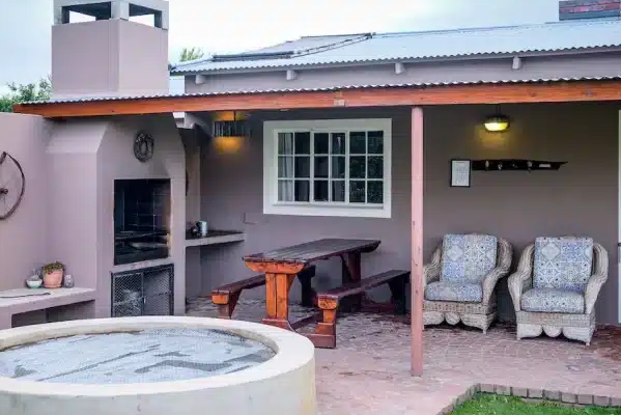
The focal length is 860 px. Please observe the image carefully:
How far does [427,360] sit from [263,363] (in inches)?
91.5

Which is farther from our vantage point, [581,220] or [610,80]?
[581,220]

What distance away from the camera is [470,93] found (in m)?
6.53

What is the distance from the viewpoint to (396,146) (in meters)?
9.70

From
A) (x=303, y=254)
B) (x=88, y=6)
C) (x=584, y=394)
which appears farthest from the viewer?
(x=88, y=6)

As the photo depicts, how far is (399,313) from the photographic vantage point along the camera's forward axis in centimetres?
932

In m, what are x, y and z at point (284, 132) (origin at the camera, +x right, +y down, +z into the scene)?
(-0.31, -0.91, 10.37)

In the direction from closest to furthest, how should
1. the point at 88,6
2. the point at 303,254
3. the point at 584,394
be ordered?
the point at 584,394 → the point at 303,254 → the point at 88,6

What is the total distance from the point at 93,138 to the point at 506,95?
4083 millimetres

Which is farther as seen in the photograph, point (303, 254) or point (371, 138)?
point (371, 138)

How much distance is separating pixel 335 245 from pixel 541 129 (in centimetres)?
245

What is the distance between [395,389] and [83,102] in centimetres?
415

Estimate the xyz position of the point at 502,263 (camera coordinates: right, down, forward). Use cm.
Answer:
(194, 56, 875)

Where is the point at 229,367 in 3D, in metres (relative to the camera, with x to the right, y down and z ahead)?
(-0.50, 0.99, 5.31)

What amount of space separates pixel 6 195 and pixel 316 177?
368cm

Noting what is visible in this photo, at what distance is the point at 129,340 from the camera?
245 inches

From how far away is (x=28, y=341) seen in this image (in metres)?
6.12

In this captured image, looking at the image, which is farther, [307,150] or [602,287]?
[307,150]

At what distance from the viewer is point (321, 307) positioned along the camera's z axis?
757cm

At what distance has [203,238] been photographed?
9983 mm

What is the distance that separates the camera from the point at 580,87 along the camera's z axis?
6240 millimetres

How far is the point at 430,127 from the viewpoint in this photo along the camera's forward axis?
30.9ft

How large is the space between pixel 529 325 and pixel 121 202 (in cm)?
431
